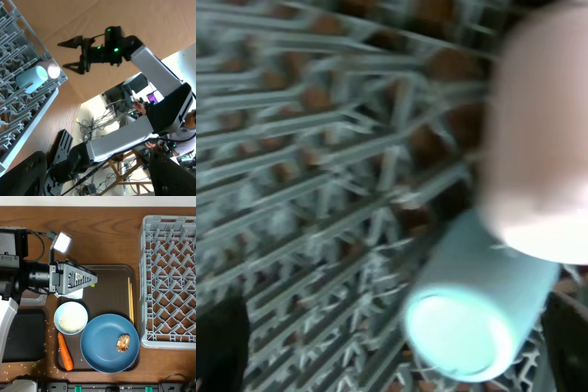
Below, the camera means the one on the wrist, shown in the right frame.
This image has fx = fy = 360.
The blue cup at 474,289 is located 73 millimeters from the end effector's fingertips.
